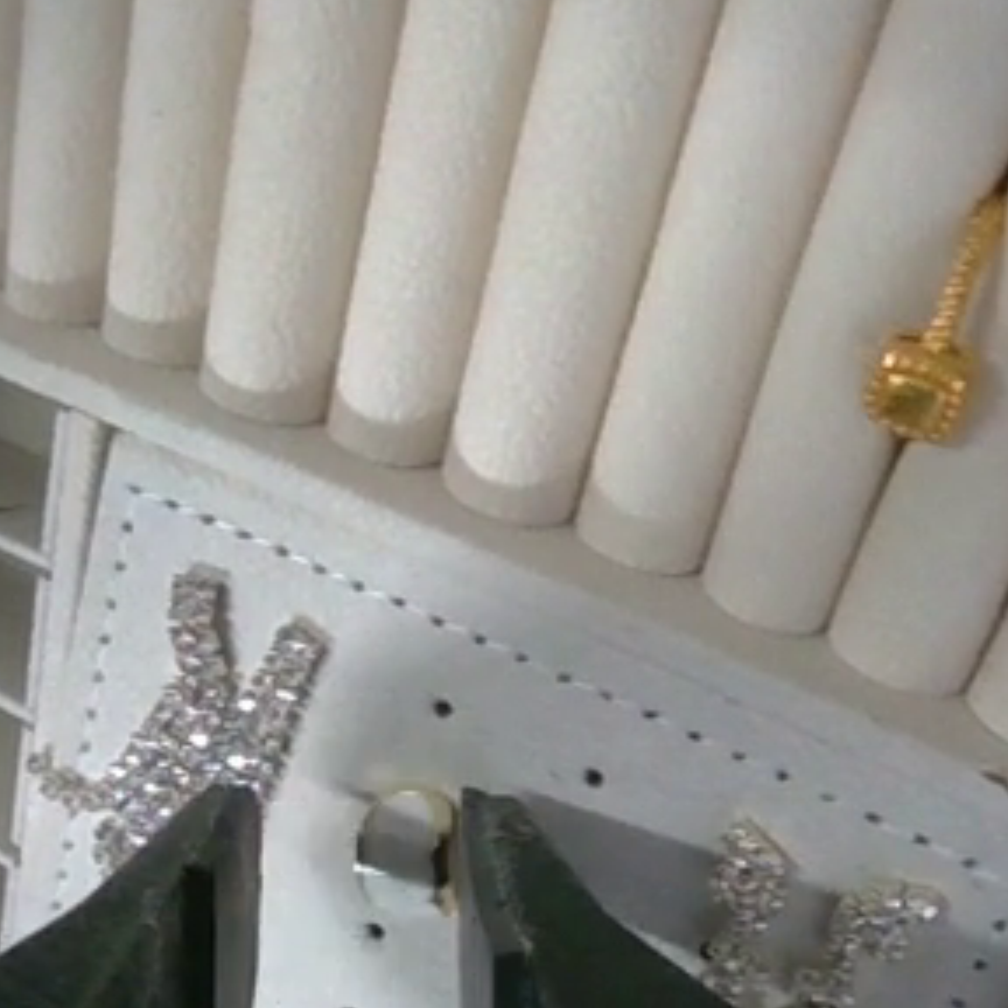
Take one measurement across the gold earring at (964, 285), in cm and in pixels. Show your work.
True span ~ 2.0 cm
Edges: (900, 435), (1002, 197)
Span in the image = sqrt((1002 - 900)**2 + (435 - 197)**2) = 259 px
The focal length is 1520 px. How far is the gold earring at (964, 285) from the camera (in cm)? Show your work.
Depth = focal length * true span / span in the image = 1520 * 2.0 / 259 = 11.7 cm
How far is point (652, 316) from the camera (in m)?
0.133
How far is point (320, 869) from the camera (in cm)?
16.3
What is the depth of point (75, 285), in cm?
16.0
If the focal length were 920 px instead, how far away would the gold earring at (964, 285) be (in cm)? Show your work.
Depth = focal length * true span / span in the image = 920 * 2.0 / 259 = 7.1 cm
